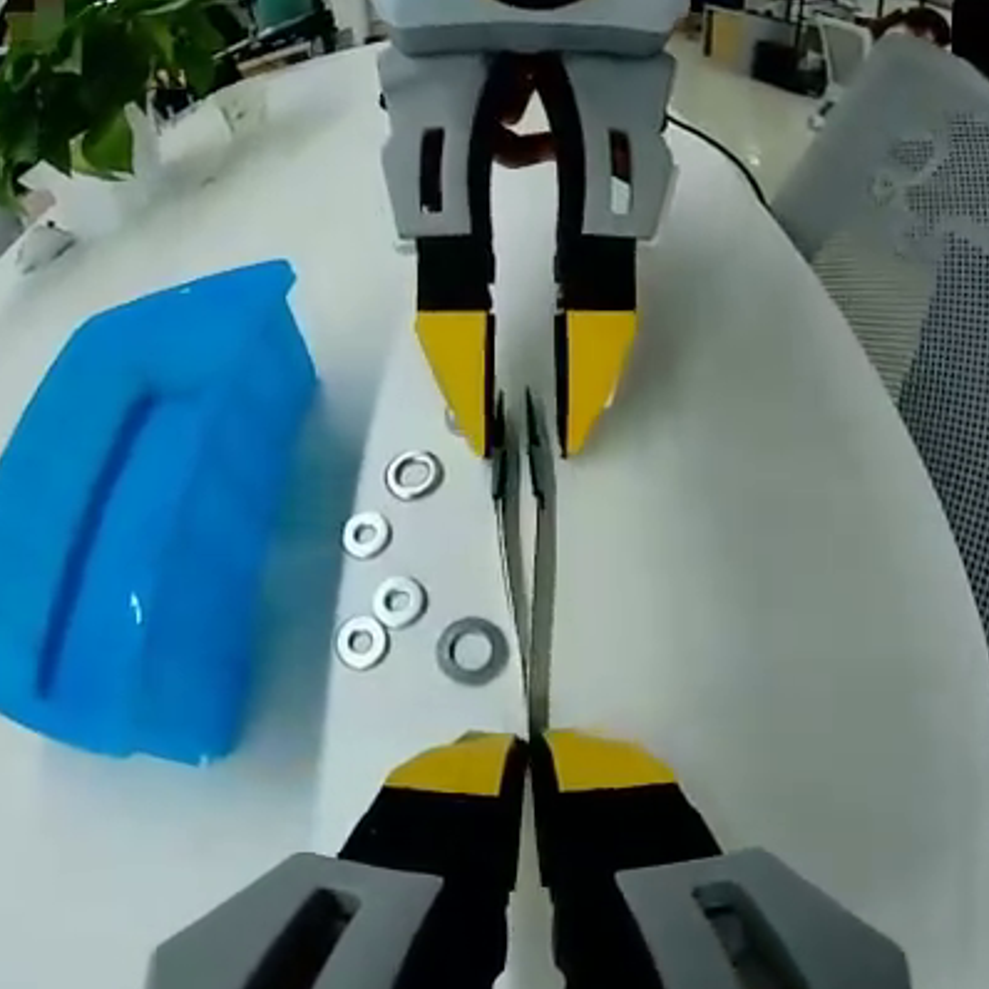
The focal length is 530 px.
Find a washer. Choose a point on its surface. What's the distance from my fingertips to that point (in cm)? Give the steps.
Where the fingertips would meet: pixel (539, 741), depth ≈ 11.6 cm
Washer: pixel (460, 629), depth ≈ 13.9 cm
Ahead = object depth - fingertip depth = 13.9 - 11.6 = 2.3 cm
Right of the fingertips ≈ -2.1 cm
Down from the fingertips ≈ -2.2 cm
Distance = √(ahead² + right² + down²) = √(2.3² + (-2.1)² + (-2.2)²) = 3.8 cm
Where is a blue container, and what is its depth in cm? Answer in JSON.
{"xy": [98, 612], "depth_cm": 14.2}
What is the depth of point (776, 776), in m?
0.111
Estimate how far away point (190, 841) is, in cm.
10.4
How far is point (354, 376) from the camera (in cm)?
20.0
